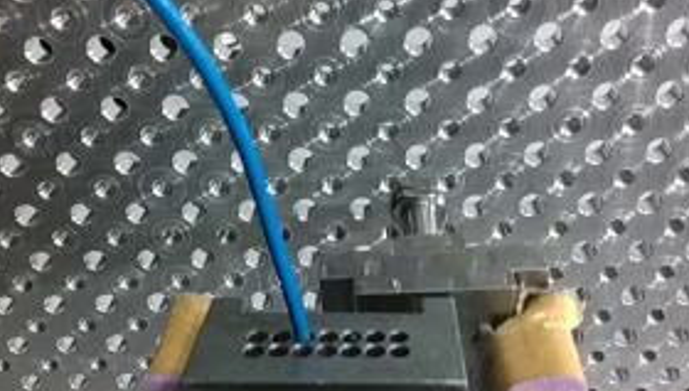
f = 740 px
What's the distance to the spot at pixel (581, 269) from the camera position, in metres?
0.269 metres
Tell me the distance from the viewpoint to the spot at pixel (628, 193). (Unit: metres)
0.253 metres
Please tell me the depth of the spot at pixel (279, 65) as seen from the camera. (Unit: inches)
9.4 inches
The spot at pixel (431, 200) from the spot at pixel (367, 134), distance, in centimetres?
3.3 centimetres
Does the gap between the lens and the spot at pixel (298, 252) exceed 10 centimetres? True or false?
True
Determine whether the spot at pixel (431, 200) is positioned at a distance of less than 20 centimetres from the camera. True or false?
False
